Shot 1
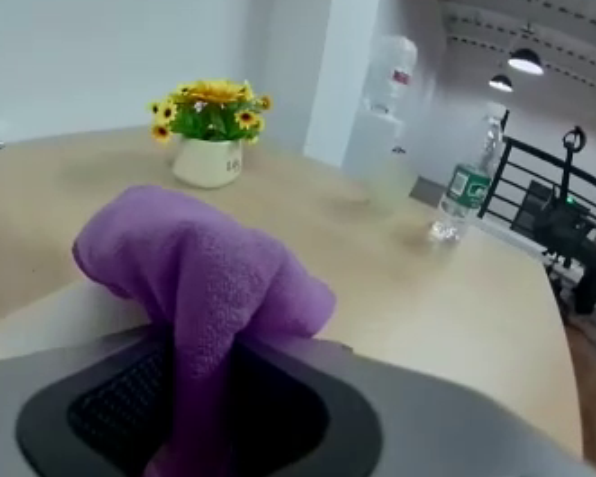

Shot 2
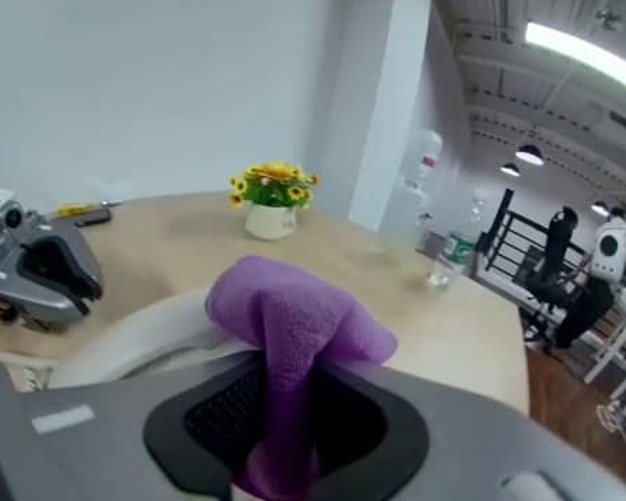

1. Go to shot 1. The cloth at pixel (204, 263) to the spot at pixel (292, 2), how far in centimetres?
Taking depth into account, the cloth at pixel (204, 263) and the spot at pixel (292, 2) are 117.1cm apart.
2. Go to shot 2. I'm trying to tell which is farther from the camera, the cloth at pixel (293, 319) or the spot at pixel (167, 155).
Of the cloth at pixel (293, 319) and the spot at pixel (167, 155), the more remote from the camera is the spot at pixel (167, 155).
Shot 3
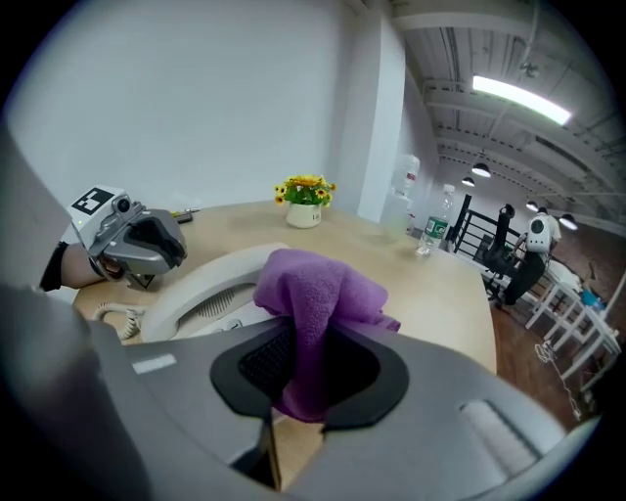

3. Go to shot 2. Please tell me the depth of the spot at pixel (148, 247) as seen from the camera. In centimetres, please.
The photo places the spot at pixel (148, 247) at a depth of 34.7cm.
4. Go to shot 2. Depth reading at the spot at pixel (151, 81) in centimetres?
The range from the camera to the spot at pixel (151, 81) is 42.7cm.
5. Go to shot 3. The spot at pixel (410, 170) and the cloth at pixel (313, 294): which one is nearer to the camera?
Measured from the camera, the closer of the spot at pixel (410, 170) and the cloth at pixel (313, 294) is the cloth at pixel (313, 294).
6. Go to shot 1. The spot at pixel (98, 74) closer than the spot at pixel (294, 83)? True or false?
true
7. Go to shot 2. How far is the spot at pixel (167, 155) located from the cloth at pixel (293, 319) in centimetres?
The straight-line distance between the spot at pixel (167, 155) and the cloth at pixel (293, 319) is 75.6cm.
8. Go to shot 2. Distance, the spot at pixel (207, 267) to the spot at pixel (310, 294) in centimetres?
The spot at pixel (310, 294) lies at a distance from the spot at pixel (207, 267) of about 30.7cm.
